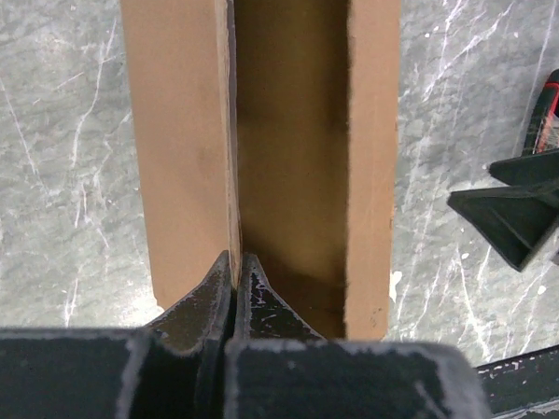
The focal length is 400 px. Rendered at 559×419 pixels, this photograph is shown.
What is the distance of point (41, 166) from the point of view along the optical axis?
345 mm

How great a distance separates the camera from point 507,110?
0.42 meters

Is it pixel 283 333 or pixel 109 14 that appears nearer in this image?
pixel 283 333

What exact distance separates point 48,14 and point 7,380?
0.39m

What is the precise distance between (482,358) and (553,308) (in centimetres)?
10.0

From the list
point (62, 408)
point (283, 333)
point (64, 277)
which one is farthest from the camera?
point (64, 277)

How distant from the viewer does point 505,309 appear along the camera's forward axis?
0.46 metres

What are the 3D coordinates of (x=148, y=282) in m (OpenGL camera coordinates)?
(-0.126, -0.070, -0.379)

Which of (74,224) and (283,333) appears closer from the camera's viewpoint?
(283,333)

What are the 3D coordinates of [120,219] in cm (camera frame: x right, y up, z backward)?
(-14.7, -0.9, -36.5)

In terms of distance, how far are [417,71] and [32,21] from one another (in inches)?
13.72

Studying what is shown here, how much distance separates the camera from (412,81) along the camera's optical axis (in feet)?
1.30

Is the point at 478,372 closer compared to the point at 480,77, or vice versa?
the point at 480,77

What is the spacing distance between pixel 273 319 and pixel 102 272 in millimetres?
332

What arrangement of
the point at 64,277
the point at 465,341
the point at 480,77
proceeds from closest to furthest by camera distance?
the point at 64,277
the point at 480,77
the point at 465,341

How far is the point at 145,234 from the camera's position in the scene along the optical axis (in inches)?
14.57

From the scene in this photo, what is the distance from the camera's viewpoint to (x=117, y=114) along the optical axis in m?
0.35

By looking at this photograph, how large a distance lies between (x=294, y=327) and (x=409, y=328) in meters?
0.40

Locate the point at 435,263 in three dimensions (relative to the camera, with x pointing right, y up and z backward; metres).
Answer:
(0.163, -0.057, -0.432)

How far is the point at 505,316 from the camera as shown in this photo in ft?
1.51

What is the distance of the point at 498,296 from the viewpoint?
0.45 meters

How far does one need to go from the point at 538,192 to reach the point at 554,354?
0.30 meters

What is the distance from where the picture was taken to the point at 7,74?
1.078 feet
